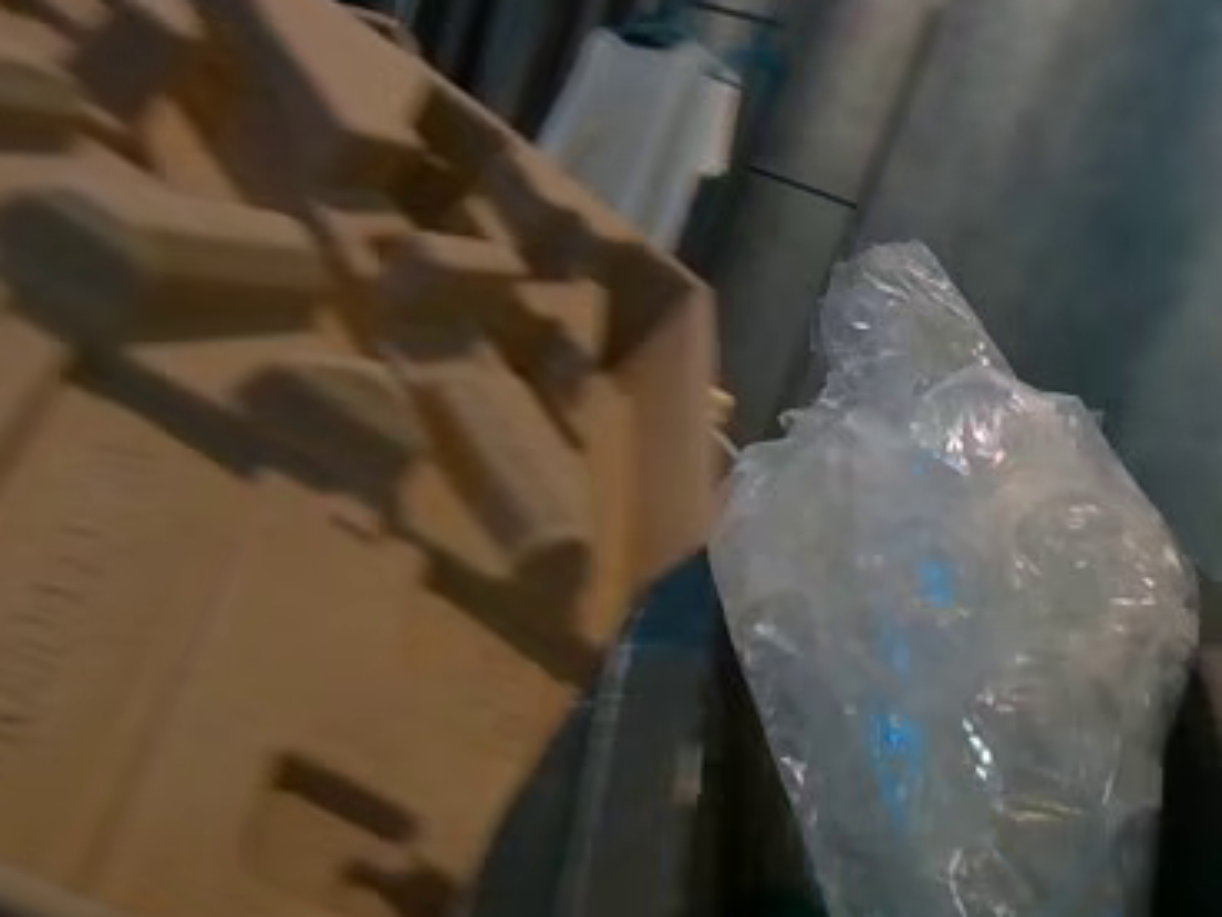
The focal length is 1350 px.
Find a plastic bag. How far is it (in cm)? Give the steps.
Location: (954, 586)
Edge pixels: (718, 584), (1191, 661)
Span in the image = √((1191 - 718)² + (661 - 584)²) = 479 px
Real span ≈ 2.8 cm
Depth = focal length × real span / span in the image = 1350 × 2.8 / 479 = 7.9 cm
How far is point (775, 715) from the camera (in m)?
0.076
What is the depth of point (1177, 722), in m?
0.077
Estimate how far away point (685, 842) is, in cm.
6.6
